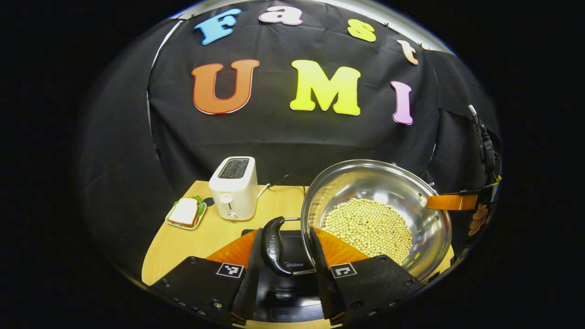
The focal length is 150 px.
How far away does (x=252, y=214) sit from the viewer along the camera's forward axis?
0.448m

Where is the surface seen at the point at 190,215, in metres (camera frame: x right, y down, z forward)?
(-0.328, 0.181, 0.370)

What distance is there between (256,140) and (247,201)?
0.344 meters

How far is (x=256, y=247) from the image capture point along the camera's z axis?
0.099 meters

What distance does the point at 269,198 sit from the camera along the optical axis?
56.3 centimetres

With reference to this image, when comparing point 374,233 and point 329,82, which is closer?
point 374,233

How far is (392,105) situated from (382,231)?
75.0 cm

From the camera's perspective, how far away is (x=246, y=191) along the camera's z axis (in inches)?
15.50

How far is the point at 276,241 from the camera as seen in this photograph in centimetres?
11.4

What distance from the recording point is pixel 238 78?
49.4cm

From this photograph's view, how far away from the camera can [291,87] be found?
0.552 metres

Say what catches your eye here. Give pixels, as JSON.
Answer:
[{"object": "induction cooktop", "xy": [286, 283]}]

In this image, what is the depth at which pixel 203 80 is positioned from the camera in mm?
458

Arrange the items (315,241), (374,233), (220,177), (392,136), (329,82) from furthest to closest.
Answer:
(392,136) → (329,82) → (220,177) → (374,233) → (315,241)

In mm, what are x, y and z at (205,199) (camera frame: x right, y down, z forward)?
(-344, 148, 504)

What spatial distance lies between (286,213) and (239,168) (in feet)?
0.782

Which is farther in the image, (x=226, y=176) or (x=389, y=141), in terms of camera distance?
(x=389, y=141)

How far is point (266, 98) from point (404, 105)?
0.762 meters
